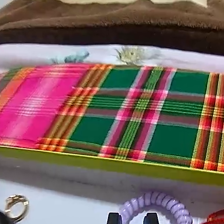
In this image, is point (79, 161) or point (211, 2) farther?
point (211, 2)

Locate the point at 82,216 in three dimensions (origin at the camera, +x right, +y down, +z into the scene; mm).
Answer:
(-22, 73, 164)

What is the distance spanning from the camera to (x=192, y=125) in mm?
202

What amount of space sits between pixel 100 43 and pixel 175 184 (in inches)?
14.02

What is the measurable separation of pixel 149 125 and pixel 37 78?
7.27 inches

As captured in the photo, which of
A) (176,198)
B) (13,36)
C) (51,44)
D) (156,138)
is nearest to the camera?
(176,198)

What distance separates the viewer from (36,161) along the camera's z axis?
0.620 feet

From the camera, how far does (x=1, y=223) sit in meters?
0.17

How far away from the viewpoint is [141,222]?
149 mm

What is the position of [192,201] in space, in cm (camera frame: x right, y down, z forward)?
(5.2, 5.6, 14.4)

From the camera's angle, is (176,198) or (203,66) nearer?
(176,198)

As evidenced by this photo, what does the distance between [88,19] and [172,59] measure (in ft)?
0.64

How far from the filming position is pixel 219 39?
340 millimetres

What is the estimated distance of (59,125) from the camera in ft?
0.81

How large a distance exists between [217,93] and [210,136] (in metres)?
0.05

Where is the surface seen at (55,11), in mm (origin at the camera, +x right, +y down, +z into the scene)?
(-159, -288, 643)

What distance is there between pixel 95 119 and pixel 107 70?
78mm

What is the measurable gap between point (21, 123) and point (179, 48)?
0.854 ft

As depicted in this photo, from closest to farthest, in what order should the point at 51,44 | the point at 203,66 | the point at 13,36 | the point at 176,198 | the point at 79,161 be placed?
the point at 176,198, the point at 79,161, the point at 203,66, the point at 51,44, the point at 13,36

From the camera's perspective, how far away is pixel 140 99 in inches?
9.48

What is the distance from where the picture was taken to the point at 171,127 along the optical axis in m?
0.21

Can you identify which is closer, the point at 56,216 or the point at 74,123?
the point at 56,216

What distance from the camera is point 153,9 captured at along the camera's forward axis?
1.403 ft
